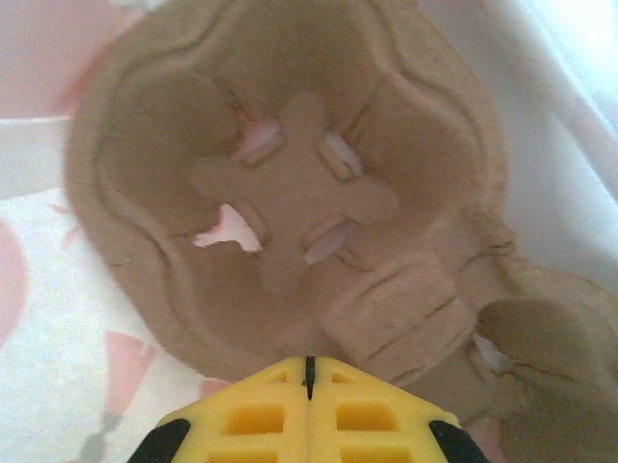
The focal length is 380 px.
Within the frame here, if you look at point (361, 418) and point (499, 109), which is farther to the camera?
point (499, 109)

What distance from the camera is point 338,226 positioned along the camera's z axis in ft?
0.486

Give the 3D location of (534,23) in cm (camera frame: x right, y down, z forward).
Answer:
(7.2, -6.8, 12.1)

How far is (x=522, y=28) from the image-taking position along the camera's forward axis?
0.122m

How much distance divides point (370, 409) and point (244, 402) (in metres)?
0.023

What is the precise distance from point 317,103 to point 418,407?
0.357ft

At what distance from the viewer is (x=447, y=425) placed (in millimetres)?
61

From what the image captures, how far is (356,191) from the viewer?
0.144 metres

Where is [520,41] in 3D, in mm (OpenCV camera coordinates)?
(69, -63, 123)

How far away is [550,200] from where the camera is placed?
0.439 ft

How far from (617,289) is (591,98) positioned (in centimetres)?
6.9

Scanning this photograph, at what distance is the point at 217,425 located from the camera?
63 mm

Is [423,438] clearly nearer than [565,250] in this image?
Yes

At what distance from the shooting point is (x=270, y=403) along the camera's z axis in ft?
0.230

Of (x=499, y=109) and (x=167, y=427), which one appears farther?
(x=499, y=109)

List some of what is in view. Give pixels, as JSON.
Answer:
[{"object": "brown pulp carrier", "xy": [280, 193]}]

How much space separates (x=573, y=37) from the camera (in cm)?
11.9

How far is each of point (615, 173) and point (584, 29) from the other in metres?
0.048
